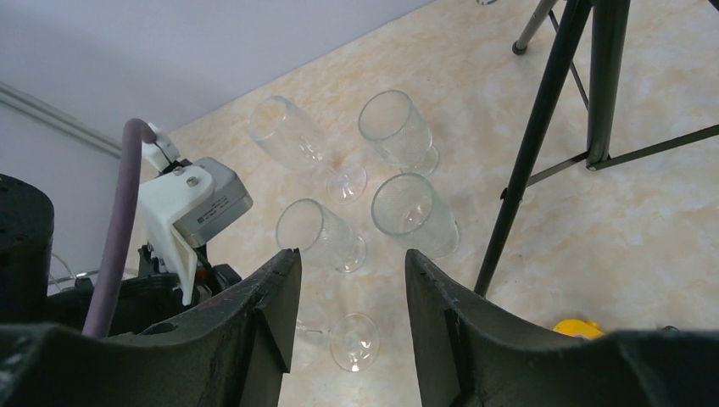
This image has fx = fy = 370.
The camera sees the spot at column 591, row 193 at a depth of 38.7 cm.
For the spot at column 214, row 285 versus the spot at column 87, row 99, closer to the camera is the spot at column 214, row 285.
Measured from the camera, the spot at column 670, row 161 is 36.3 cm away.
